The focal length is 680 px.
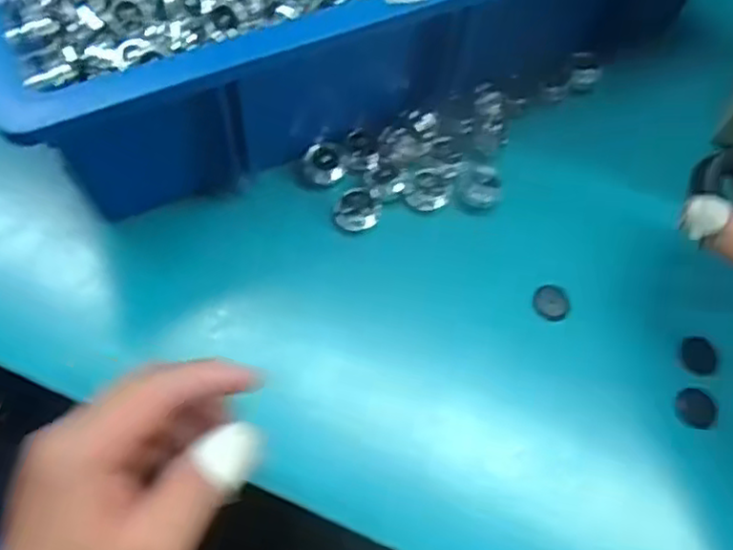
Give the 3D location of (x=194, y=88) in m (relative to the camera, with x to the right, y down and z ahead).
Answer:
(-0.078, -0.085, 0.309)

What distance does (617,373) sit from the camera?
14.44 inches

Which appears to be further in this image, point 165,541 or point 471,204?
point 471,204

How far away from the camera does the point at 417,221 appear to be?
0.40 meters

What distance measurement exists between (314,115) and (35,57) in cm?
15.8

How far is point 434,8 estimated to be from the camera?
1.095ft

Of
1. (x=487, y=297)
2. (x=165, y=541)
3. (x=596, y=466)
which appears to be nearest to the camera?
(x=165, y=541)

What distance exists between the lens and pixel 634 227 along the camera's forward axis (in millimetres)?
404

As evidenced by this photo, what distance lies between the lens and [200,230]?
0.41 m

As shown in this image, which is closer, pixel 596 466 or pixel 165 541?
pixel 165 541

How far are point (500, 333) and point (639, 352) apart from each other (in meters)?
0.07

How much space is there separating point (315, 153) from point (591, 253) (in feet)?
0.56

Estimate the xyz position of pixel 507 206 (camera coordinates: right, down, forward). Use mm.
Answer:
(83, -40, 405)

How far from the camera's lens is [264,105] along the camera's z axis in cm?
34.9

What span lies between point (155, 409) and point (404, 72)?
0.815 feet

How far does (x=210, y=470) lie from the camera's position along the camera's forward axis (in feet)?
0.86

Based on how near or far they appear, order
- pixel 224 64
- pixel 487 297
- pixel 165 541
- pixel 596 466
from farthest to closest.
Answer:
1. pixel 487 297
2. pixel 596 466
3. pixel 224 64
4. pixel 165 541

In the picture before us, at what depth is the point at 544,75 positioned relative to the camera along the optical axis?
0.45 metres

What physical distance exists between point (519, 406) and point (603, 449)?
46mm

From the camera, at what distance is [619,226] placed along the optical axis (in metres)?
0.40

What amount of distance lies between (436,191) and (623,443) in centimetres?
17.1

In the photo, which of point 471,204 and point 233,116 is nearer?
point 233,116

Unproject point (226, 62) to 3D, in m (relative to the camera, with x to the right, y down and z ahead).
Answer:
(-0.063, -0.096, 0.309)
